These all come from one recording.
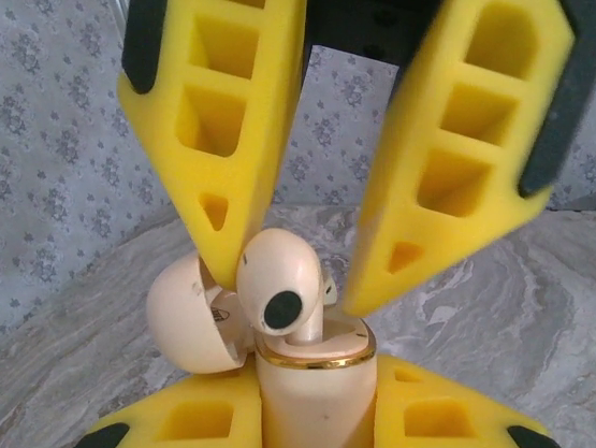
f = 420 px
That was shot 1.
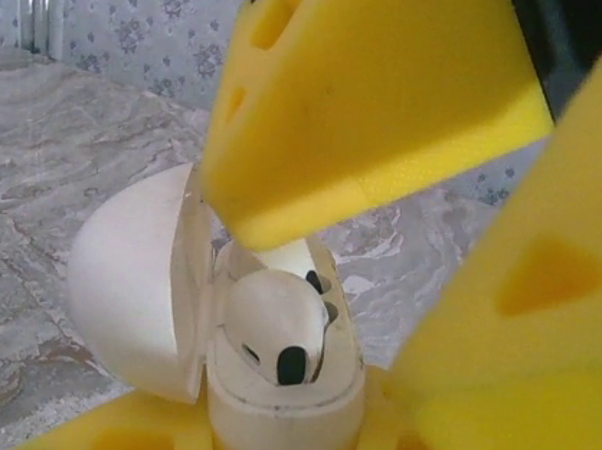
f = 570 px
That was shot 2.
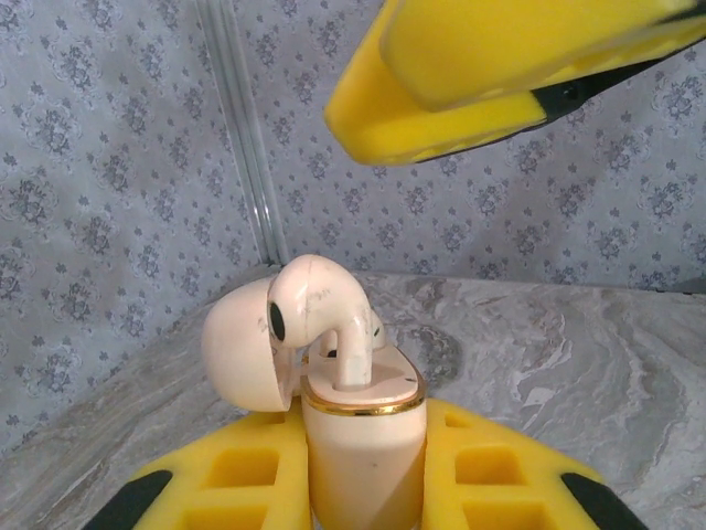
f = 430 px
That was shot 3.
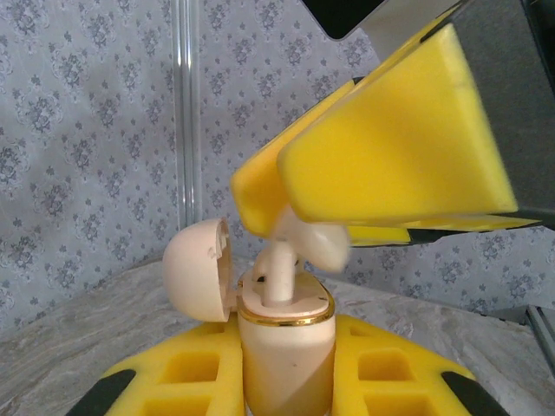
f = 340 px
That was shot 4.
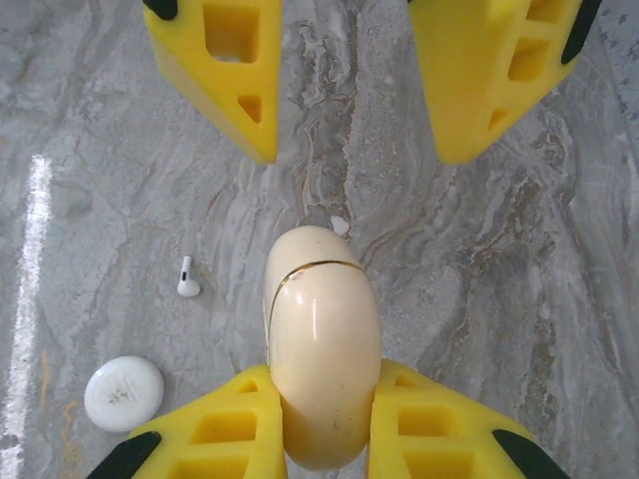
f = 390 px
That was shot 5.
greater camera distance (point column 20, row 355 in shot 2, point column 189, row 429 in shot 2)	point column 20, row 355 in shot 2
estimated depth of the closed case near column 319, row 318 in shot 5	3 in
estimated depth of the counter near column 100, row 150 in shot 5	12 in
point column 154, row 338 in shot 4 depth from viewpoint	19 in
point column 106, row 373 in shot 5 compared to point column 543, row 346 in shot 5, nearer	point column 106, row 373 in shot 5
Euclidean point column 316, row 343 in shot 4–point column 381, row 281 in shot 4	27 in
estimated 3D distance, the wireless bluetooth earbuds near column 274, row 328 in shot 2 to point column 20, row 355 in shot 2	12 in
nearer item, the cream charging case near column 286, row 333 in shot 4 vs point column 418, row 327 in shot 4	the cream charging case near column 286, row 333 in shot 4
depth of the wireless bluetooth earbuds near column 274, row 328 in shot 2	3 in
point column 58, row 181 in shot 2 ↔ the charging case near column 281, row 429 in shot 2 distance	18 in
